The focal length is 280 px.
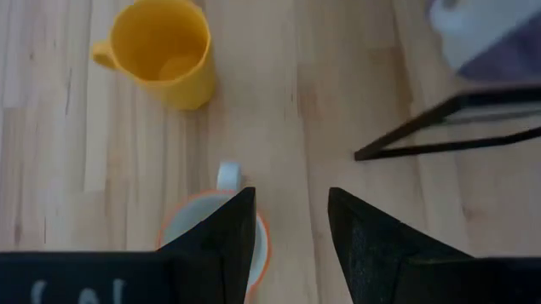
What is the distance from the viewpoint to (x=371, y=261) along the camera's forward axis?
0.234 ft

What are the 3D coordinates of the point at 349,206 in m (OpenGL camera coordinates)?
(0.025, -0.017, -0.085)

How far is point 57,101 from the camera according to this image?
32.9cm

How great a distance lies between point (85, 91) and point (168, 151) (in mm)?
127

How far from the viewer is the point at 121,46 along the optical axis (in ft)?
0.83

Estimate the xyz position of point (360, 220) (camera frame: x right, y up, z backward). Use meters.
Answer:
(0.025, -0.019, -0.077)

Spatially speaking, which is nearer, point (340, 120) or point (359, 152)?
point (359, 152)

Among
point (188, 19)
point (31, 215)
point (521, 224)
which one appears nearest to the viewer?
point (188, 19)

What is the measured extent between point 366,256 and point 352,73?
31.9 centimetres

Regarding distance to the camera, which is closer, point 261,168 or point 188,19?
point 188,19

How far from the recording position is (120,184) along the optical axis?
315 millimetres

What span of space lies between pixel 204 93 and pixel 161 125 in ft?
0.24

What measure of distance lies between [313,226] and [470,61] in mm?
218

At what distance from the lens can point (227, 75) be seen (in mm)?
346

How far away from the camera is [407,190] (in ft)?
1.08

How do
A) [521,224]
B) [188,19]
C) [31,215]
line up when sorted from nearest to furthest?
[188,19] < [31,215] < [521,224]

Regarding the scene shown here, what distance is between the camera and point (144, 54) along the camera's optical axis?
0.29 m

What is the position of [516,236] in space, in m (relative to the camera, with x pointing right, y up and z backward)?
(0.298, -0.102, -0.327)

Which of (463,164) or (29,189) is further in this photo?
(463,164)

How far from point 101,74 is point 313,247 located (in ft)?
1.08

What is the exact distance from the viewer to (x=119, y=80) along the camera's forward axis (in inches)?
13.30

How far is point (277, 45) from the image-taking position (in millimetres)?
357

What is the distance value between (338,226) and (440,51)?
1.237ft
